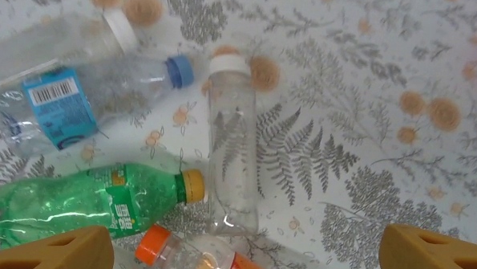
Which way must the yellow cap at 194,185 move to reach the blue label, left or right? left
Would 0.06 metres of travel straight ahead put the fingertips short of the blue label? yes
Which vertical direction in the frame gets the yellow cap at 194,185 over to the blue label? up
